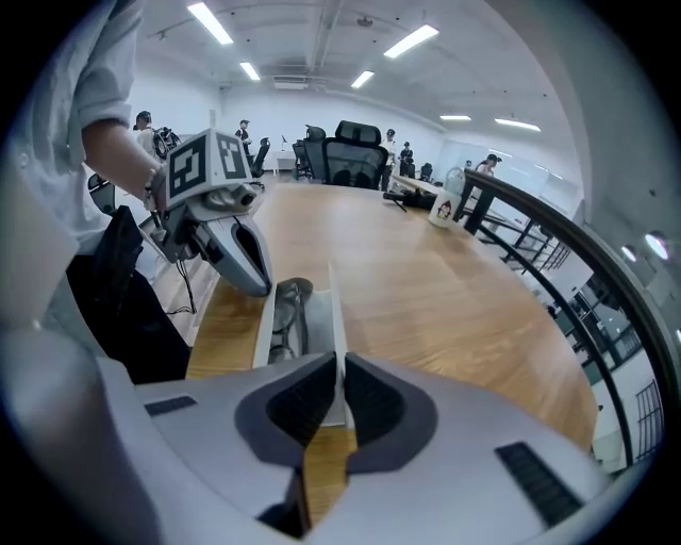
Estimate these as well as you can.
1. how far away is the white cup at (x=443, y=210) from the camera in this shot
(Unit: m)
0.493
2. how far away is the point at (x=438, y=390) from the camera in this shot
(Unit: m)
0.056
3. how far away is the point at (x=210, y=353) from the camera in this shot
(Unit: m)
0.133
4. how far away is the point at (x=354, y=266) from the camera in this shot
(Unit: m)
0.289
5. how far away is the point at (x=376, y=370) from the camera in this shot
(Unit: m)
0.080
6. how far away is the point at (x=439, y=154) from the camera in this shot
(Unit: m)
4.598
